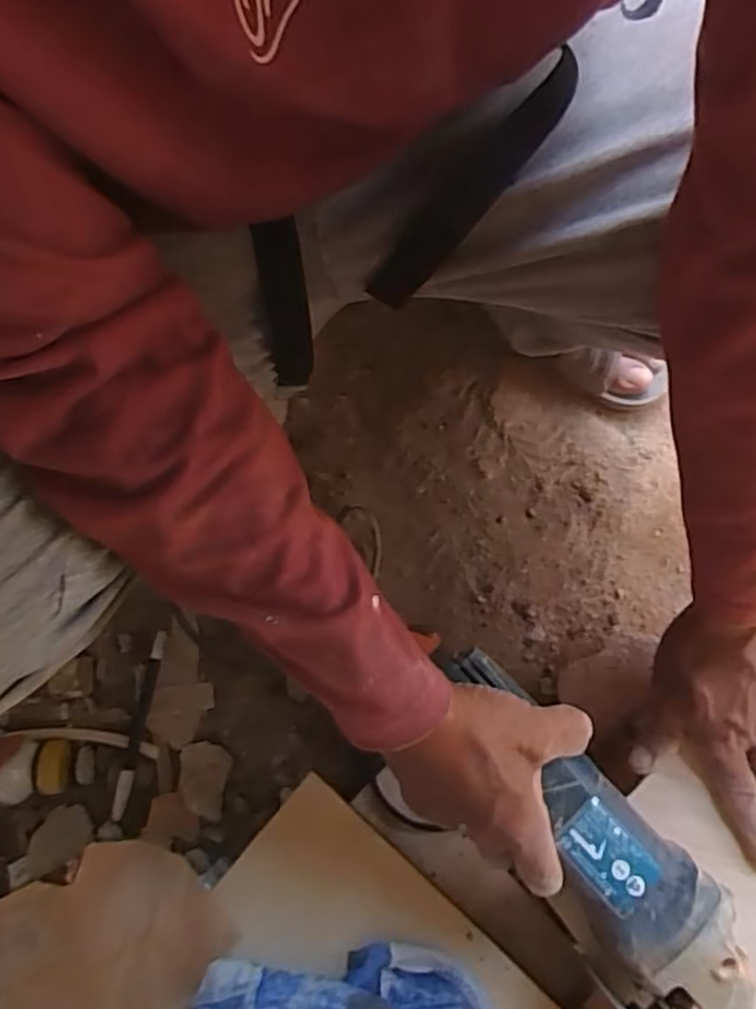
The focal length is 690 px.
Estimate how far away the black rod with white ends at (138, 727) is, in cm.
55.5
